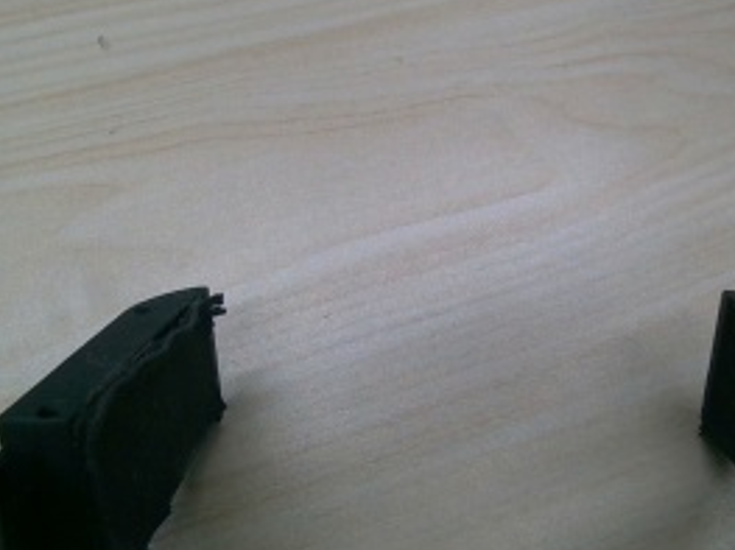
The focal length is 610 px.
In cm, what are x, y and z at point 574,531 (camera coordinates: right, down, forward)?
(3.2, 4.0, 9.1)

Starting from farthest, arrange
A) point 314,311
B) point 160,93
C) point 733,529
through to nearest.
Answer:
point 160,93, point 314,311, point 733,529

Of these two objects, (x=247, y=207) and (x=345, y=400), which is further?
(x=247, y=207)

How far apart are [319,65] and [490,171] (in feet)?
0.161

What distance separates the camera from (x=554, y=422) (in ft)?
0.327

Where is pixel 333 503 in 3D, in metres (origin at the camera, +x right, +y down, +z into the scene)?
(-0.005, 0.037, 0.096)

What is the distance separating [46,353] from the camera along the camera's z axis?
0.113 metres

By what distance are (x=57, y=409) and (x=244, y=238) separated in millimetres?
62

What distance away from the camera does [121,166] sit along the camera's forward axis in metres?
0.133

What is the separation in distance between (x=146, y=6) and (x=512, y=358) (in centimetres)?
12.6

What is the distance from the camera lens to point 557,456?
0.097 meters

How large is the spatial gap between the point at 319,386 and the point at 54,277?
5.7 centimetres

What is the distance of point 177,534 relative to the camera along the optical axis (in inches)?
3.78

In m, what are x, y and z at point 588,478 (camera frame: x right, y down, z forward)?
(0.036, 0.033, 0.095)

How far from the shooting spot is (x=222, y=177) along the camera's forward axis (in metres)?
0.130

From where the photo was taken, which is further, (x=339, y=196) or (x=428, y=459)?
(x=339, y=196)

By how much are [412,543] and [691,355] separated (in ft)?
0.192

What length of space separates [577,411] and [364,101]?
0.266ft

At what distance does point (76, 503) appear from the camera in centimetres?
6.3

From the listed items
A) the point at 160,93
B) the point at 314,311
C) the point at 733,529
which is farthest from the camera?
the point at 160,93

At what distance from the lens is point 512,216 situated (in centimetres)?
12.0

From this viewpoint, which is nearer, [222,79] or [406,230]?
[406,230]

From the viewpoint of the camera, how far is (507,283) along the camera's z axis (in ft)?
0.371
